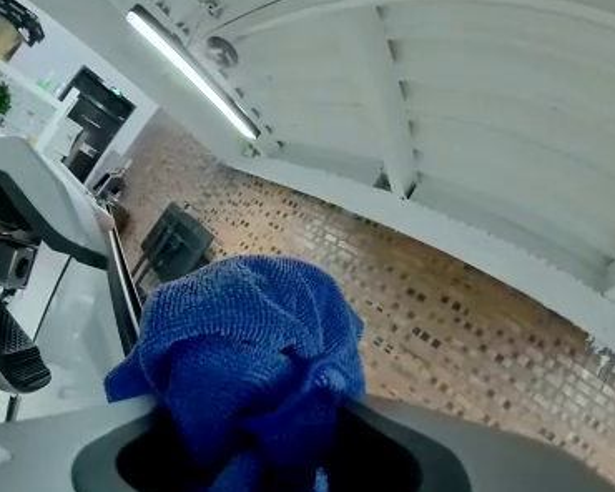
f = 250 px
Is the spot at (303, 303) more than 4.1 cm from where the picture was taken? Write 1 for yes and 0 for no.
1
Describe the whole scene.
A bunched blue cloth is at the bottom of the view, between the grey and black parts of the gripper. Behind it, the tilted view shows a brick wall with scattered dark bricks, a white ceiling with beams and a lit tube light. On the left are white and black equipment, a dark doorway and a bit of green plant.
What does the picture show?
A tilted wrist-camera view of a gripper with a bunched blue cloth, in a room with a brick wall and a white ceiling.
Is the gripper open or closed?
It looks closed around a blue cloth.
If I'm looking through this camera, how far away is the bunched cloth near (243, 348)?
About 7.2 cm.
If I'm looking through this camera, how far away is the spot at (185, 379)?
About 6.8 cm.
